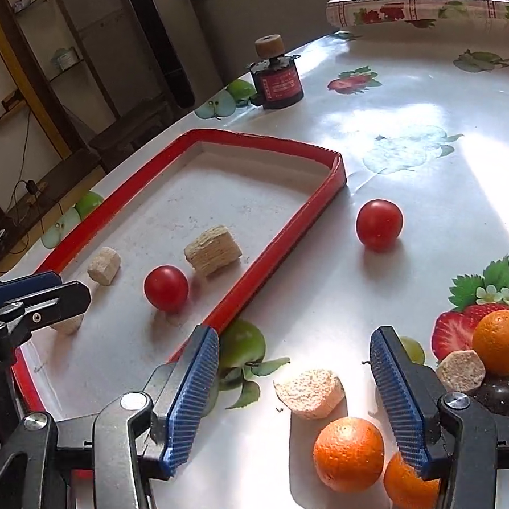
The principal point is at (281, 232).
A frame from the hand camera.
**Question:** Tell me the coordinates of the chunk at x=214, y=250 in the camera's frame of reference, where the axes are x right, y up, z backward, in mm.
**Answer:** (-55, -5, -245)

